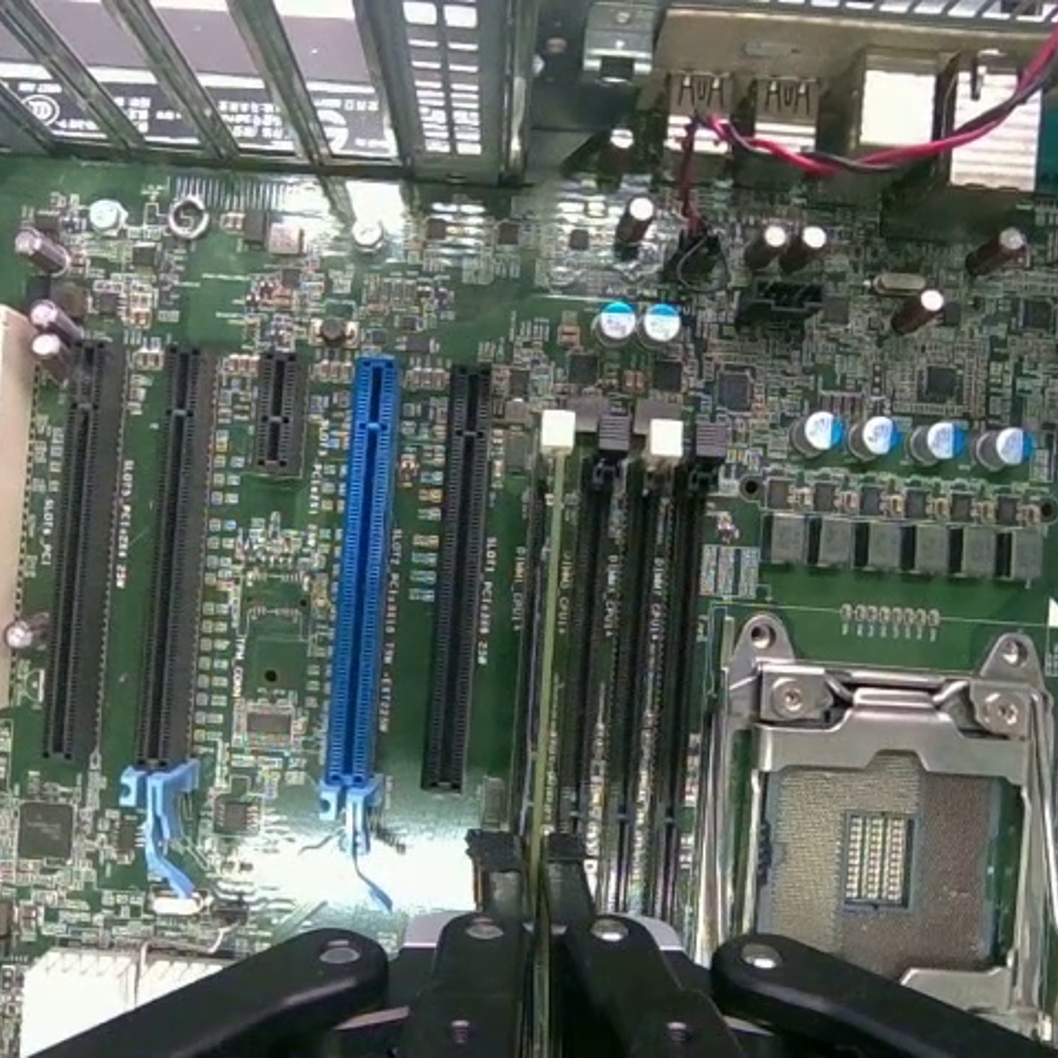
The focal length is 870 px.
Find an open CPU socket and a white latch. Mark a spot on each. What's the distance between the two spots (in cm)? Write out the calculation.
Open CPU socket: at (884, 838), depth: about 18.7 cm
White latch: at (554, 430), depth: about 17.3 cm
Difference across the image: about 11.3 cm
Depth difference = 18.7 - 17.3 = 1.4 cm
Total distance = sqrt(difference across the image^2 + depth difference^2) = sqrt(11.3^2 + 1.4^2) = 11.4 cm
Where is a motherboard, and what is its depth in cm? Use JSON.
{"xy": [256, 662], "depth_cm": 19.0}
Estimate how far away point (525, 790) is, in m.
0.189
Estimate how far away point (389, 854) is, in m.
0.189
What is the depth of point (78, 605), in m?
0.188
